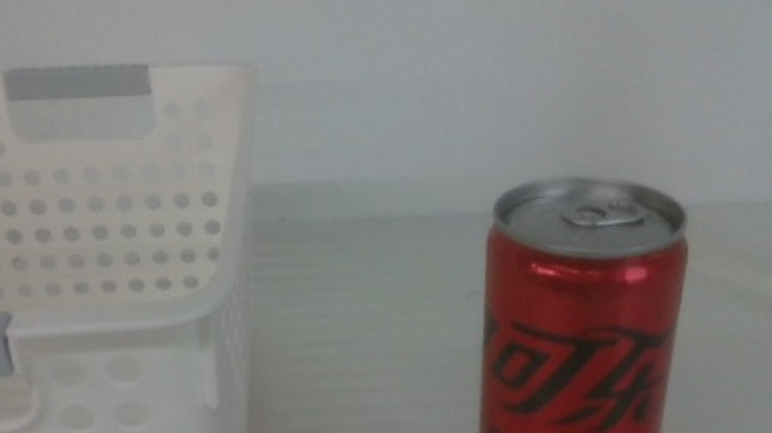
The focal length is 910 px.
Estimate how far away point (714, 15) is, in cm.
58.1
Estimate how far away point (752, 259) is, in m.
0.55
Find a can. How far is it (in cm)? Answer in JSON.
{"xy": [578, 407], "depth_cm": 25.4}
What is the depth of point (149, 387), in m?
0.24
